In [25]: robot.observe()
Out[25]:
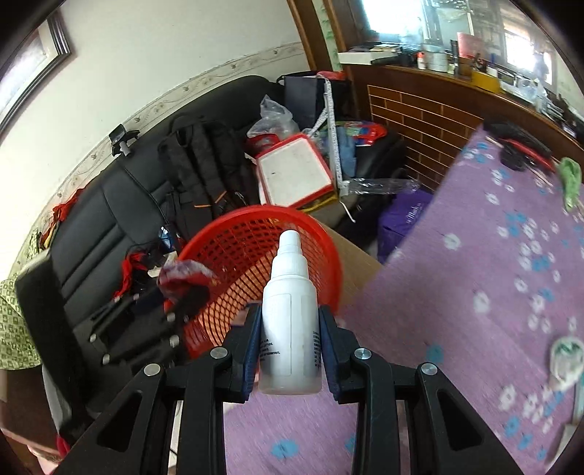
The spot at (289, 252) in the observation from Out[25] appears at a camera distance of 5.3 inches.
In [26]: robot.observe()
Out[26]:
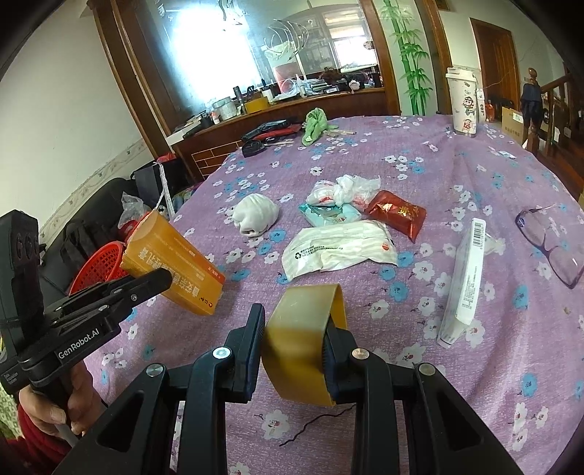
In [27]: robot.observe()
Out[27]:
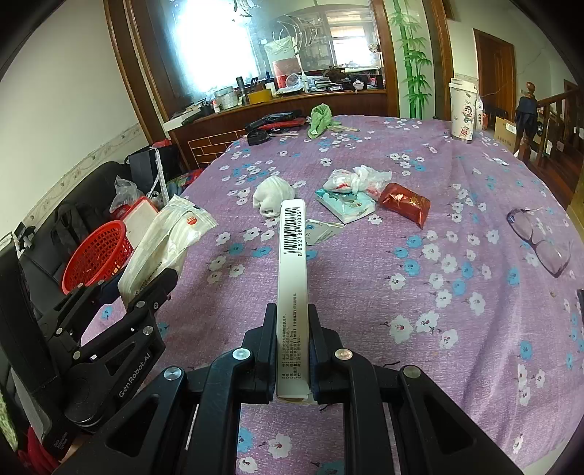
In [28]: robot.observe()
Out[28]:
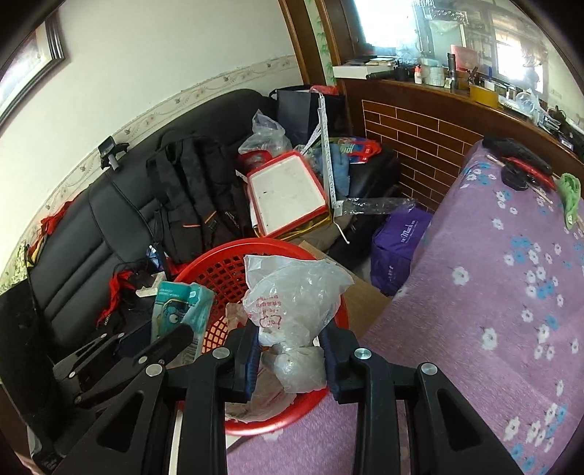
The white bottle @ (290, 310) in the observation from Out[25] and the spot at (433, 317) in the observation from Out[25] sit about 6.4 inches from each other.
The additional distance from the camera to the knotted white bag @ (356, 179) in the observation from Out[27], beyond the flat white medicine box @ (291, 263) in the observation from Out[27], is 6.6 inches.
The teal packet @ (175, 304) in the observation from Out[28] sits 6.5 inches from the camera.
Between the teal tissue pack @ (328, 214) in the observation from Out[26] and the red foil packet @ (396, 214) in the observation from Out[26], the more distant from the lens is the teal tissue pack.
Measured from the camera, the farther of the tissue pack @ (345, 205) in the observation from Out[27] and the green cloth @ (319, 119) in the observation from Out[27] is the green cloth.
